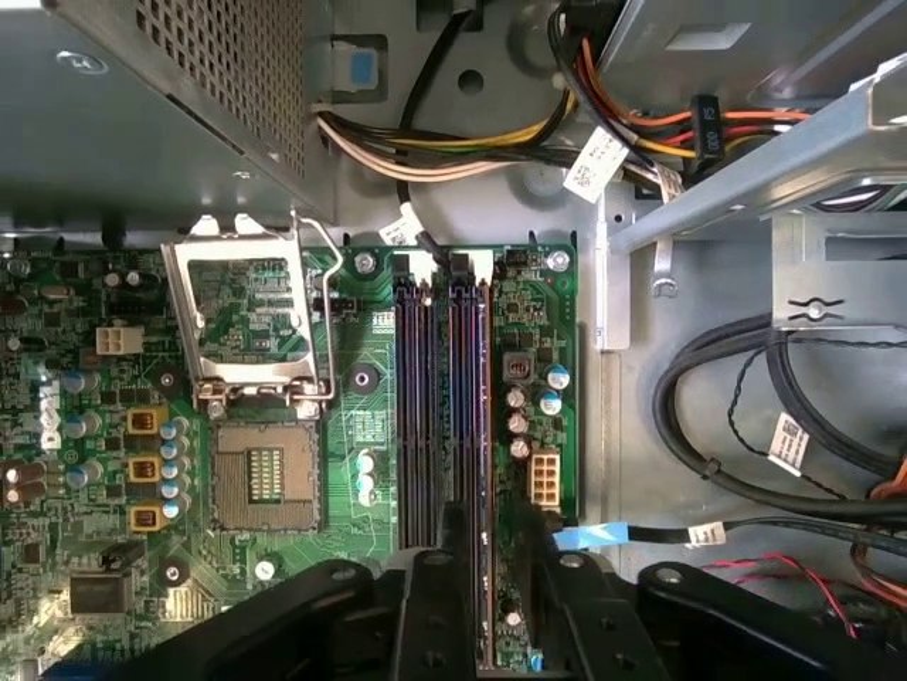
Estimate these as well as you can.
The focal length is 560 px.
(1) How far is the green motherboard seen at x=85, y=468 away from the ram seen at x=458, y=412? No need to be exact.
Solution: They're about 6 inches apart.
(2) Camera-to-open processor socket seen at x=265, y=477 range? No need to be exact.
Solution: Around 8 inches.
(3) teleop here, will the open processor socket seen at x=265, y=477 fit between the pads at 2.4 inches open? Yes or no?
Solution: yes
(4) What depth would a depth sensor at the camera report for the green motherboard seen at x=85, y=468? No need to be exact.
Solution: The depth is 8 inches.
